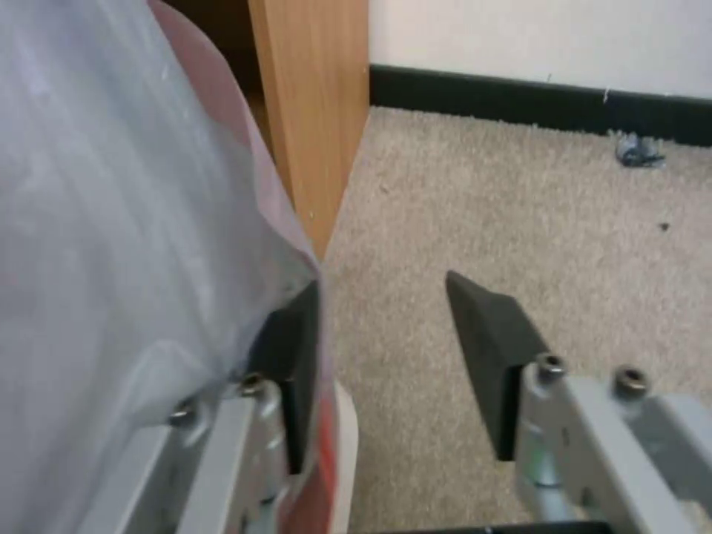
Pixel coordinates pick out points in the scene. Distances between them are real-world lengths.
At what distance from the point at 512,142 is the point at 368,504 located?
43.2 centimetres

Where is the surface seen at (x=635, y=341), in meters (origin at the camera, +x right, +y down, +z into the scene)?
(0.281, 0.055, 0.357)

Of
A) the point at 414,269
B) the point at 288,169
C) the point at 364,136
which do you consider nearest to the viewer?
the point at 288,169

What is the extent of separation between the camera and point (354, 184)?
500 millimetres

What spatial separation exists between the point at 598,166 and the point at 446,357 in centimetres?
33.1

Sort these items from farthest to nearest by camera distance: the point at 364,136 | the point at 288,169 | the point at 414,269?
1. the point at 364,136
2. the point at 414,269
3. the point at 288,169

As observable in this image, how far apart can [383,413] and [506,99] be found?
39.9 centimetres

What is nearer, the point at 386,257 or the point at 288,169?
the point at 288,169

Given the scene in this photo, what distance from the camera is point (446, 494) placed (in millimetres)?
297

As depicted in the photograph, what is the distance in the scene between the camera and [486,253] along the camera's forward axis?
1.394 feet

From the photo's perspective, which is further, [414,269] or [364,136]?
[364,136]

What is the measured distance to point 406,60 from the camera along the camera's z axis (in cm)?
54.3

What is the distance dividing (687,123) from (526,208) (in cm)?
24.4

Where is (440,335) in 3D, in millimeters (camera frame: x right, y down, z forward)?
(87, 52, 372)

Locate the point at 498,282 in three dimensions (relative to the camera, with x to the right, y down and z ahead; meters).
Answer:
(0.160, 0.012, 0.403)

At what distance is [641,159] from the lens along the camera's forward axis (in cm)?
48.5

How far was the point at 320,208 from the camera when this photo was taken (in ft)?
1.337

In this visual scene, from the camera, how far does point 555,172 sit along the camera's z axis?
0.493m

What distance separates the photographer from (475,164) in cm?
50.7

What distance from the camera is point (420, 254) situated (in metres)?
0.428

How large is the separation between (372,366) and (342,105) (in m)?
0.246

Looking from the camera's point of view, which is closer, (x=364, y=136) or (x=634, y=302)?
(x=634, y=302)

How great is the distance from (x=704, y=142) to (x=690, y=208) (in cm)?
10.5
